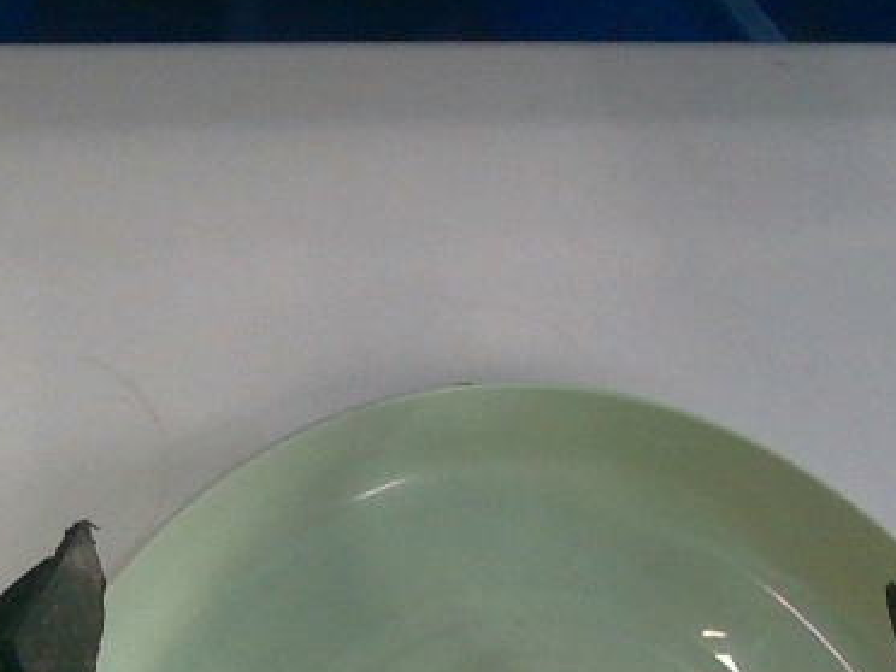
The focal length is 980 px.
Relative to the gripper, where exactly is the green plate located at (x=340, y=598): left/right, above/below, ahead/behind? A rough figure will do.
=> 2 cm to the left, 6 cm down and 6 cm forward to get there.
